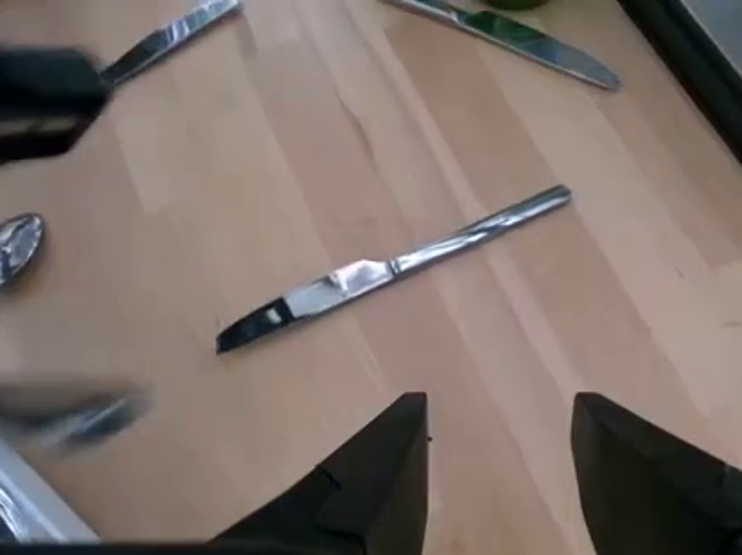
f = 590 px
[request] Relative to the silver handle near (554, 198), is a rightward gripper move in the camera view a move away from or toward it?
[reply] toward
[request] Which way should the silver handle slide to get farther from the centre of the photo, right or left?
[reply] right
